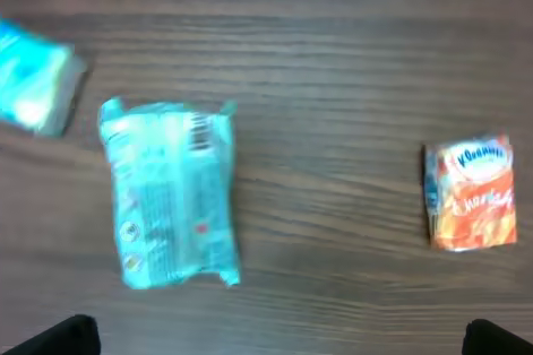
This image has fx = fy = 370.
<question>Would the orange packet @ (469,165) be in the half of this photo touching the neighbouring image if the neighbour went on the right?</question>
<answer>Yes.</answer>
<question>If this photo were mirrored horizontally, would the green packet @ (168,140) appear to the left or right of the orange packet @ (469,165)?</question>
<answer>Right.</answer>
